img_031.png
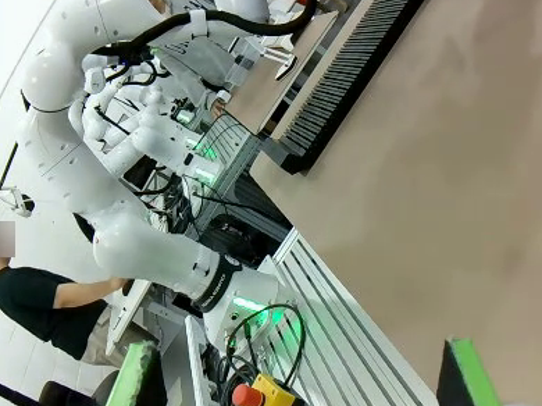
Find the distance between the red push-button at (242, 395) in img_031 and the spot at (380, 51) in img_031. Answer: 630 mm
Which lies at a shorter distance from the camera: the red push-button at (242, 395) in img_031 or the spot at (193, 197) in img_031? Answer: the red push-button at (242, 395) in img_031
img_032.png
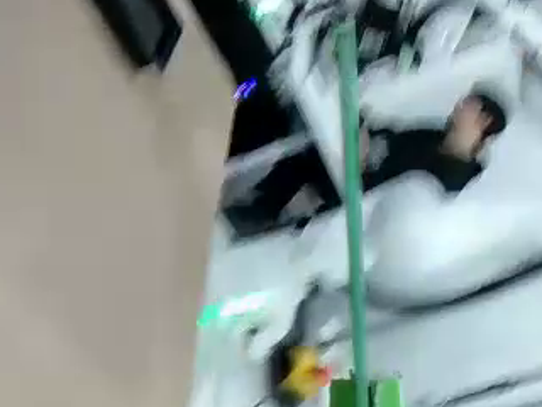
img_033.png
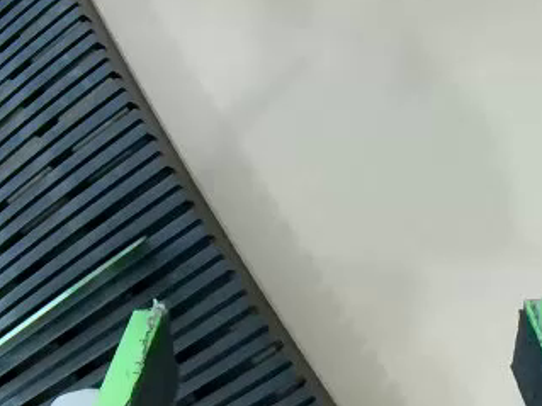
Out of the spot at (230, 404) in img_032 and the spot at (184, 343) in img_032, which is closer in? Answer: the spot at (184, 343) in img_032
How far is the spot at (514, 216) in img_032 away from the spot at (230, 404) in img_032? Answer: 530 mm
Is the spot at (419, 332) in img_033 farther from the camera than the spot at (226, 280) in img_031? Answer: no
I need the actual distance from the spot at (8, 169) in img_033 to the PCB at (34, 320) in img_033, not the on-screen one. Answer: 67 mm
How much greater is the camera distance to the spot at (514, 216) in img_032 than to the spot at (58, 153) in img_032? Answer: 356 mm
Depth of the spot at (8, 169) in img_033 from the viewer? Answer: 259 mm
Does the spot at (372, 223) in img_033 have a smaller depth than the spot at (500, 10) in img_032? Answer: yes
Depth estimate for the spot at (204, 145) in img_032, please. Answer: 801 mm
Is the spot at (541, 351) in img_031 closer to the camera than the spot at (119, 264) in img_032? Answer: yes
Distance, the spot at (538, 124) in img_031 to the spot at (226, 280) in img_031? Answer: 710 mm
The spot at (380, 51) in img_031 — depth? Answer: 840 mm
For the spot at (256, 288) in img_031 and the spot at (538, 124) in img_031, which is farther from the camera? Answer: the spot at (256, 288) in img_031
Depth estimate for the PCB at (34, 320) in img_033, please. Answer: 254 mm
